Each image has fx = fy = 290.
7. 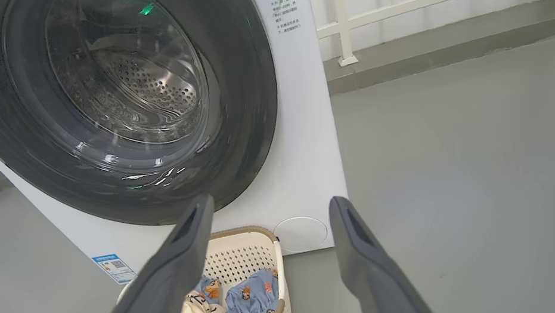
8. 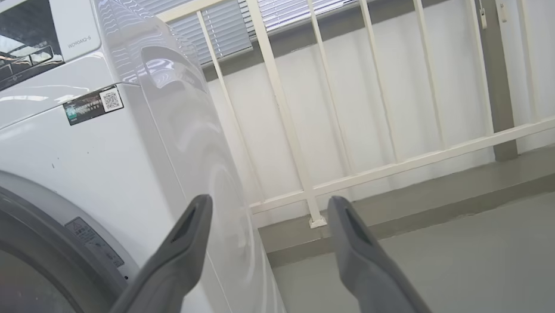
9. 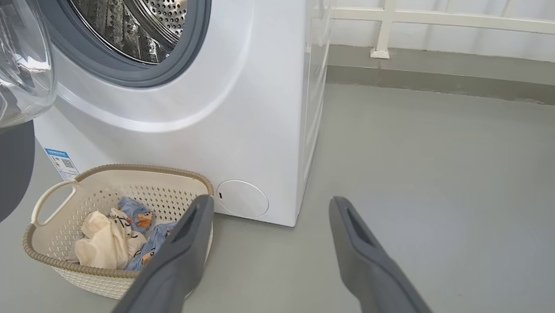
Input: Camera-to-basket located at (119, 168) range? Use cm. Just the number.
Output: 55.5
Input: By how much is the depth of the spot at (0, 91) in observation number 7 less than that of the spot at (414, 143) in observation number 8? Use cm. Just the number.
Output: 79.6
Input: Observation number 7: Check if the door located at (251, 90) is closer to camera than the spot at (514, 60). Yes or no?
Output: yes
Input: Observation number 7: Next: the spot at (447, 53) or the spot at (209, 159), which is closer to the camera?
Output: spot at (209, 159)
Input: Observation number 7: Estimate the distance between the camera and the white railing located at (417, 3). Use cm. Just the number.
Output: 109.4
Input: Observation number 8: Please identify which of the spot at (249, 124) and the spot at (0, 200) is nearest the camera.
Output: spot at (0, 200)
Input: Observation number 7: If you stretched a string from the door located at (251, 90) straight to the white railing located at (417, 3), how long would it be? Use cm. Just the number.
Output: 103.4
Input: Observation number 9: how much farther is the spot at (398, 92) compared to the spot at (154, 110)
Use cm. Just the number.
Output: 58.4
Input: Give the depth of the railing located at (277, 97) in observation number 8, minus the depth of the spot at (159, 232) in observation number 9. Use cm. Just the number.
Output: 50.0
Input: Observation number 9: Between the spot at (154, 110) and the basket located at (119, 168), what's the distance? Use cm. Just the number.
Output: 15.4
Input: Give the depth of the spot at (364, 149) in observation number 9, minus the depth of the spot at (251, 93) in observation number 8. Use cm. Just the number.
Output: -29.9
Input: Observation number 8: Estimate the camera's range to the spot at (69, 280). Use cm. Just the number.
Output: 29.2
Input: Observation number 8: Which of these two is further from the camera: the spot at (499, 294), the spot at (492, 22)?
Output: spot at (492, 22)
